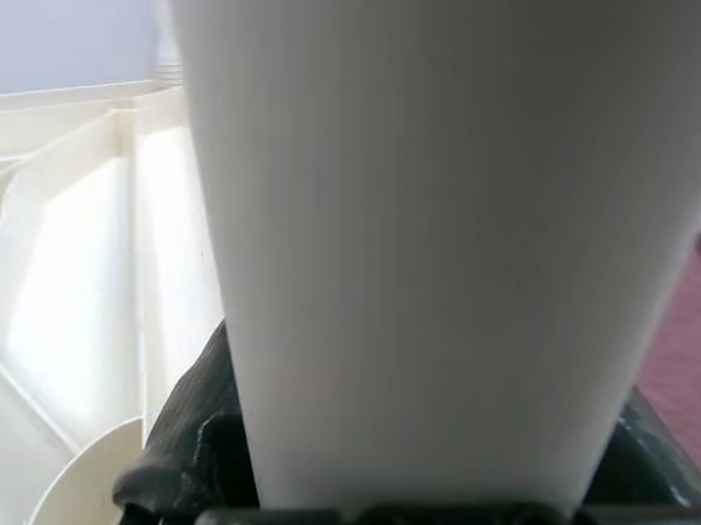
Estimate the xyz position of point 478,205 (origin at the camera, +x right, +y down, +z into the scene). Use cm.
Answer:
(1.3, -0.6, 5.0)

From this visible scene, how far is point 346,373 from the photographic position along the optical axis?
0.061 m

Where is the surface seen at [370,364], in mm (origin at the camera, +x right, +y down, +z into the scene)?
(2, 12, 60)

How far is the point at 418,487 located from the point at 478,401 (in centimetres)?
1.6

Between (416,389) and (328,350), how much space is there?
12 millimetres

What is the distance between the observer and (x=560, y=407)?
6.3cm

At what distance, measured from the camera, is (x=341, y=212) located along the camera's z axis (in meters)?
0.052

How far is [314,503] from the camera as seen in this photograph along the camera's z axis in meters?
0.068

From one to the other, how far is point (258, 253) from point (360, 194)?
15mm

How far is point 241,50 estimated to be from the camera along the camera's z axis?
0.048 meters

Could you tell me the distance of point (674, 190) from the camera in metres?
0.052

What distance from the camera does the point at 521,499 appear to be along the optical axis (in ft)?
0.224

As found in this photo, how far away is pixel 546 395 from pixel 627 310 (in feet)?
0.046

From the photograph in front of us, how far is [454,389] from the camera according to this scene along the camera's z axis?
6.1 cm

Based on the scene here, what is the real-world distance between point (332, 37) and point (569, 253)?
32 mm

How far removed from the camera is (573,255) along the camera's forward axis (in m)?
0.053

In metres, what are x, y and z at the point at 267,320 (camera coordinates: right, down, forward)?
(-0.010, 0.007, 0.061)
